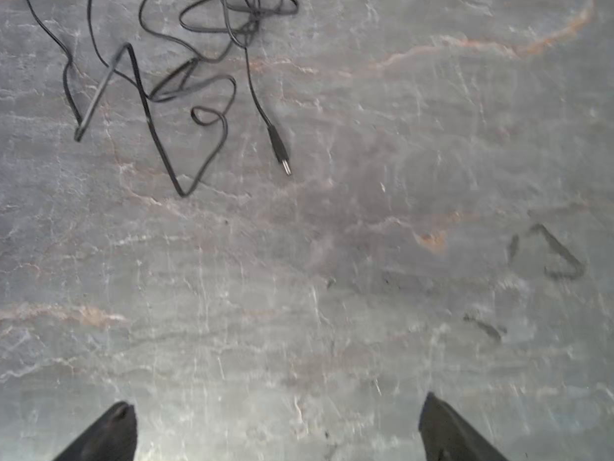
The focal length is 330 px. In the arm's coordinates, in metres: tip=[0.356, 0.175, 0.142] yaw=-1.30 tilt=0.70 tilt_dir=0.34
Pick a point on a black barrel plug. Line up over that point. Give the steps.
Black barrel plug: pixel (279, 150)
Where the gripper would land: (285, 359)
Error right in the image ≈ -0.002 m
Error up in the image ≈ 0.134 m
Image right, in the arm's axes = (cos(yaw), sin(yaw)) = (cos(-1.30), sin(-1.30)) = (0.267, -0.964)
Image up, in the arm's axes = (-sin(yaw), cos(yaw)) = (0.964, 0.267)
Move = error right · image right + error up · image up = -0.002 · (0.267, -0.964) + 0.134 · (0.964, 0.267) = (0.129, 0.038) m
New position = tip + move = (0.356, 0.175) + (0.129, 0.038) = (0.485, 0.213) m
Distance to move = √(0.129² + 0.038²) = 0.134 m
Already lined up (within 0.02 m)? 0.134 ≥ 0.02, so no
